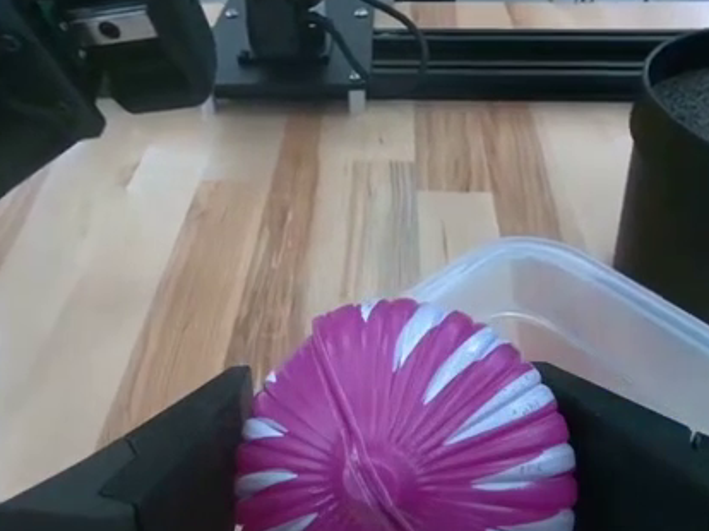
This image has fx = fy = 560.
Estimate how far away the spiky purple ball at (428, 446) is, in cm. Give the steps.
True size ≈ 4.9 cm
Edges: (240, 446), (571, 446)
Apparent size = 571 − 240 = 331 px
Distance = focal length × true size ÷ apparent size = 560 × 4.9 ÷ 331 = 8.3 cm
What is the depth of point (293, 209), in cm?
31.8
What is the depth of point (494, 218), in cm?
30.8
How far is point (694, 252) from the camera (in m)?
0.214
